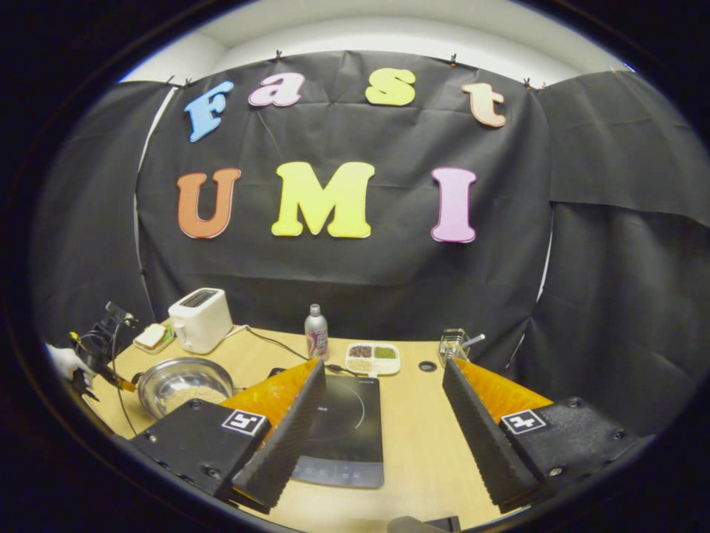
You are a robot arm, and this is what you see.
Range to the divided dish at (373,357)? A rough figure will do. Write numbers in words. Answer: Sixty-six centimetres
In terms of distance to the camera, which is greater: pixel (577,223) or pixel (228,173)? Answer: Pixel (228,173)
Depth to pixel (239,360), please. A rough figure will do. Write numbers in words. Answer: Sixty-two centimetres
